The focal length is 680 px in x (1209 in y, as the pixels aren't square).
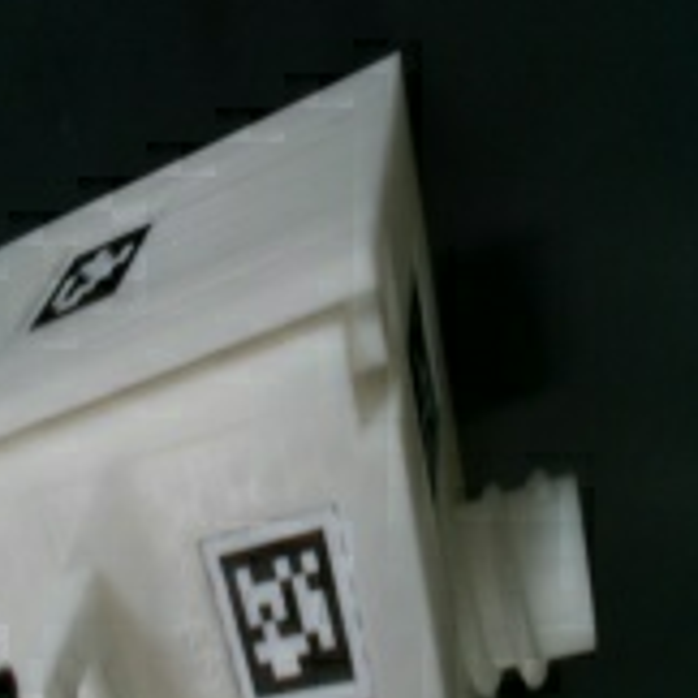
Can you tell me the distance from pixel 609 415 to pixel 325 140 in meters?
0.080

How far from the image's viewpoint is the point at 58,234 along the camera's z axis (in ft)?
0.538

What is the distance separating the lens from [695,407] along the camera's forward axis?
0.529 feet

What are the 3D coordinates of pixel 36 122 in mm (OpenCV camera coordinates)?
(-76, -31, 164)

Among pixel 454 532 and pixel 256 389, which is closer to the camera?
pixel 256 389

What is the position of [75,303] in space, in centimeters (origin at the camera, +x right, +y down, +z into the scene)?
(-5.4, -0.5, 13.2)

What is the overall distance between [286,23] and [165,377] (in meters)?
0.060

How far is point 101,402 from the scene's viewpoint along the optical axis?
0.114 meters

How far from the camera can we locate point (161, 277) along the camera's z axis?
0.403 ft

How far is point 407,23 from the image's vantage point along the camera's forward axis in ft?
0.481

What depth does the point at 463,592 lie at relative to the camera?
13.7cm

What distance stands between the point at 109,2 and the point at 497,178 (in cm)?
9.0

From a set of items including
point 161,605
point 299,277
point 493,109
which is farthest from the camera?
point 493,109

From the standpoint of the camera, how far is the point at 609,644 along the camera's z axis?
182mm

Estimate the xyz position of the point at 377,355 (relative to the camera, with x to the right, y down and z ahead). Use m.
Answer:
(0.004, 0.001, 0.106)

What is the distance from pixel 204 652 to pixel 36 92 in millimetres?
90

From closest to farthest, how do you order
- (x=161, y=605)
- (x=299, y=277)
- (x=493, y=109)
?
1. (x=299, y=277)
2. (x=161, y=605)
3. (x=493, y=109)

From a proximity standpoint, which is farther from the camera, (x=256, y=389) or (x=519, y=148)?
(x=519, y=148)

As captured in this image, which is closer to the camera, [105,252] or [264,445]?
[264,445]

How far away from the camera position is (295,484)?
0.112m

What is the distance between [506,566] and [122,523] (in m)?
0.073

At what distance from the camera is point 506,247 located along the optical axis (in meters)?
0.157

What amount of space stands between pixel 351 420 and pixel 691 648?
12.0cm
